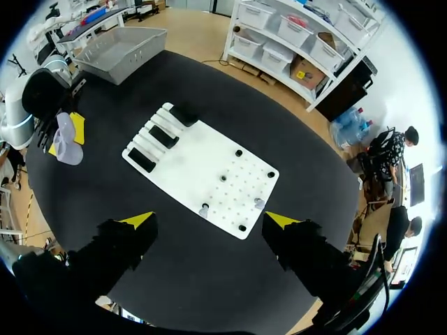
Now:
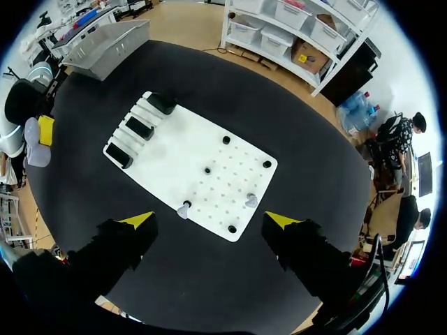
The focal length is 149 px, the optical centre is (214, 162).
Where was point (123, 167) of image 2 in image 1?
[148, 171]
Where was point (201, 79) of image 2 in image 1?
[216, 97]
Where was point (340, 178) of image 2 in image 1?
[331, 187]
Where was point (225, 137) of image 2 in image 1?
[238, 151]
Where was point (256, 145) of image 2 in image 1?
[263, 158]
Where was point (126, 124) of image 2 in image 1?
[149, 132]
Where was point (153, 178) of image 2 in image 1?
[173, 182]
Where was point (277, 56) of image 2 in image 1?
[276, 71]
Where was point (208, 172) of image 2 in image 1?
[224, 179]
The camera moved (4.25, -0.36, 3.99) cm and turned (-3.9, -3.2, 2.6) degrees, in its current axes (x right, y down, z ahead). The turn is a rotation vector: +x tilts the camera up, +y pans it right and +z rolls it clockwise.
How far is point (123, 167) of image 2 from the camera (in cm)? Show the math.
Same point in image 1: (148, 171)
Lens distortion: too large to triangulate
Estimated depth ≈ 19.7 cm
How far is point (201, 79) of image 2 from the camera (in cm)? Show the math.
Same point in image 1: (216, 97)
Lens distortion: too large to triangulate
Estimated depth ≈ 28.2 cm
